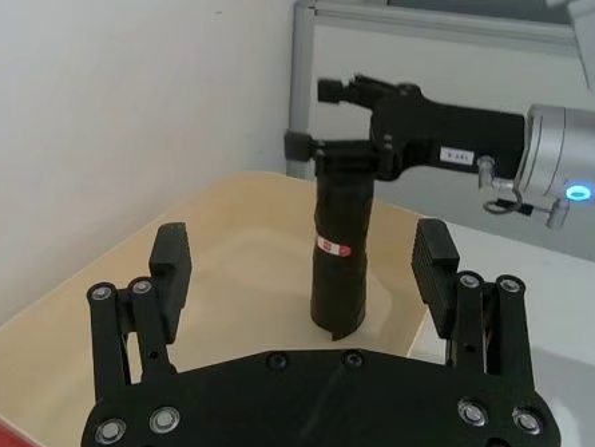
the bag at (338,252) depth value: 42.3 centimetres
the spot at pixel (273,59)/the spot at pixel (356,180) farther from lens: The spot at pixel (273,59)
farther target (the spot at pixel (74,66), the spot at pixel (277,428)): The spot at pixel (74,66)
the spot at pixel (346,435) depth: 10.6 centimetres
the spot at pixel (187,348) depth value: 48.5 centimetres
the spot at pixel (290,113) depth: 81.7 centimetres
